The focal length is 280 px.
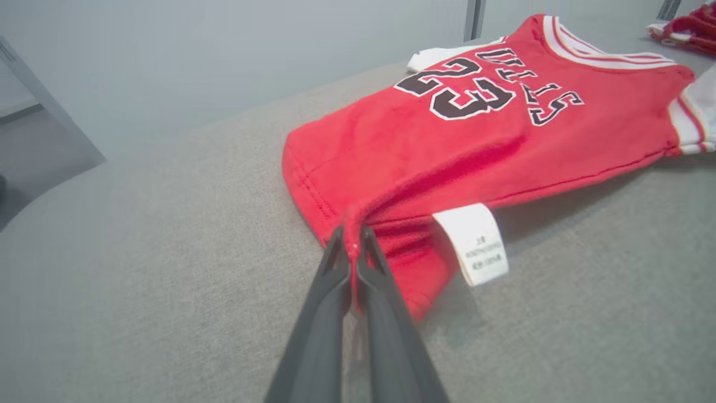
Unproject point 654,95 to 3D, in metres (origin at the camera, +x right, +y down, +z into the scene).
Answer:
(0.259, -0.086, 0.225)

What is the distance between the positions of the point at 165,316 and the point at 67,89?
608 mm

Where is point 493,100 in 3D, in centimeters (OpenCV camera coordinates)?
(11.8, -8.1, 23.6)

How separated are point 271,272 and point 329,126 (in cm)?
12.2

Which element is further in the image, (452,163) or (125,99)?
(125,99)

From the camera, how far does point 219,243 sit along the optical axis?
0.655 ft

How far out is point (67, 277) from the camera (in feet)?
0.668

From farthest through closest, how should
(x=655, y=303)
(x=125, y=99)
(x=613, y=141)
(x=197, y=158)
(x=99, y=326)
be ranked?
(x=125, y=99)
(x=197, y=158)
(x=613, y=141)
(x=99, y=326)
(x=655, y=303)

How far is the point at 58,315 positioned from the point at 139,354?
0.286ft

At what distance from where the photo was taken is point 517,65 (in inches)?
11.33

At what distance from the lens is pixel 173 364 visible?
5.83 inches

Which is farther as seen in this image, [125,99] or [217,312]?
[125,99]

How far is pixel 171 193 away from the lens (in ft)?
0.827

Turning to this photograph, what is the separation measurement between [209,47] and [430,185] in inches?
23.18

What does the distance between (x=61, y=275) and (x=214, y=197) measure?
0.129 m

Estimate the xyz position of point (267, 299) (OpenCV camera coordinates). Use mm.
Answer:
(-53, 62, 166)

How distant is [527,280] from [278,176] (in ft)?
0.644

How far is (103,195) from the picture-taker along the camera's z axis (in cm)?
27.6

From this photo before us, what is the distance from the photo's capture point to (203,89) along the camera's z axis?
1.947 ft

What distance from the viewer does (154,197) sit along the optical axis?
9.98 inches

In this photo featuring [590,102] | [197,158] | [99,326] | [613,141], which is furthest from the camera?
[197,158]

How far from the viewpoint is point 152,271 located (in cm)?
19.2

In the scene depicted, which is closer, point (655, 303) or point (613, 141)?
point (655, 303)
